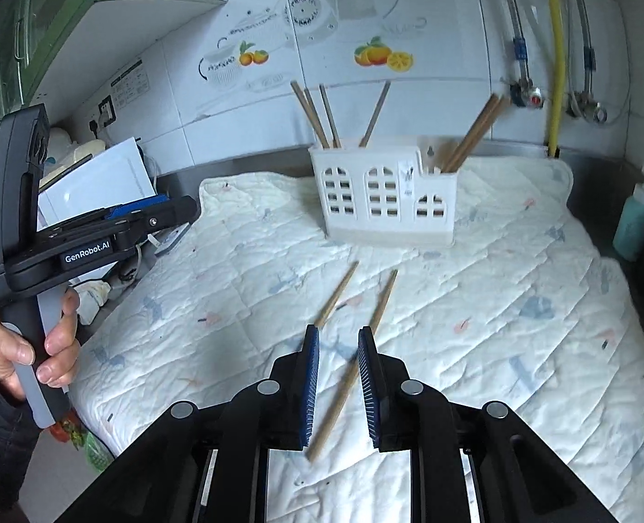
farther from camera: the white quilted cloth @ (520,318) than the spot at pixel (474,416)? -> Yes
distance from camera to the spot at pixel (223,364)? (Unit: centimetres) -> 28.1 centimetres
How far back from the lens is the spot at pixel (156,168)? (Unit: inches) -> 26.7 inches
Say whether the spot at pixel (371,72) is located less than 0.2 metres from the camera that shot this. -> No
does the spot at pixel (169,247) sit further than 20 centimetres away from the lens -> Yes
